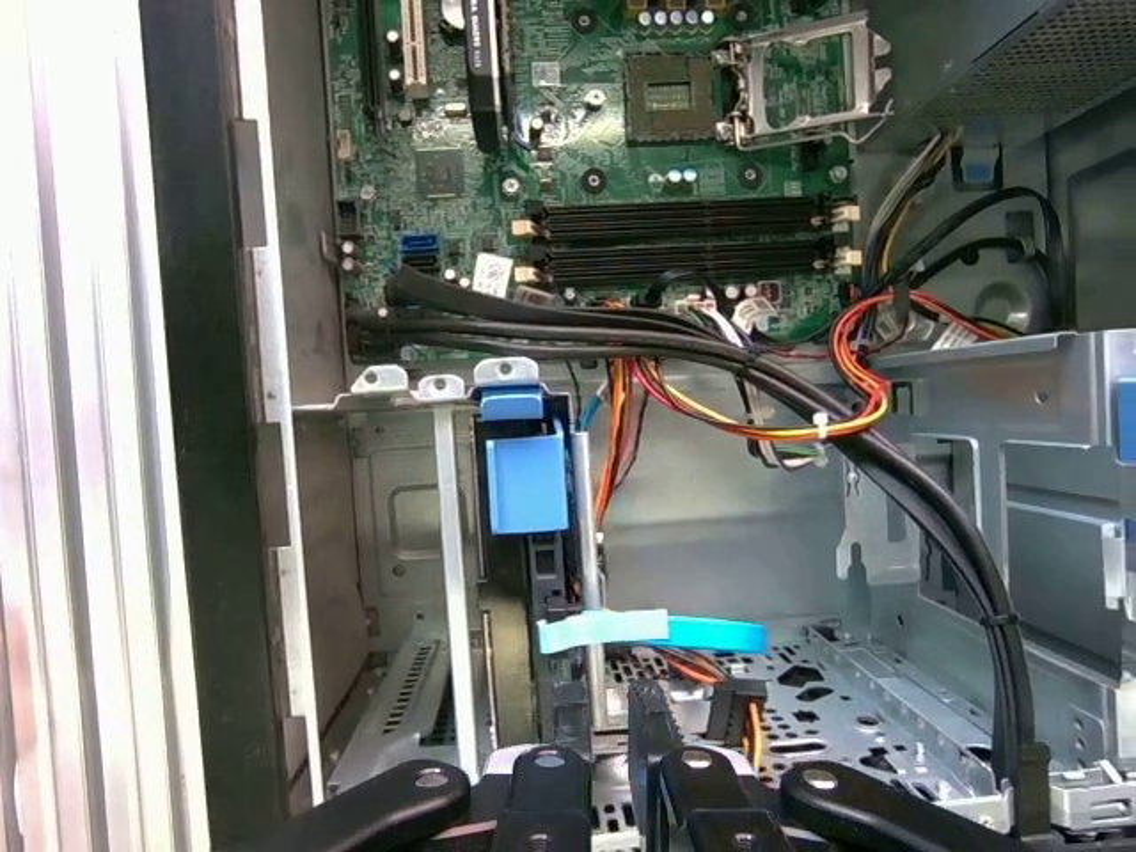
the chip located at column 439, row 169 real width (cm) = 2.2
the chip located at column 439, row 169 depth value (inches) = 12.7
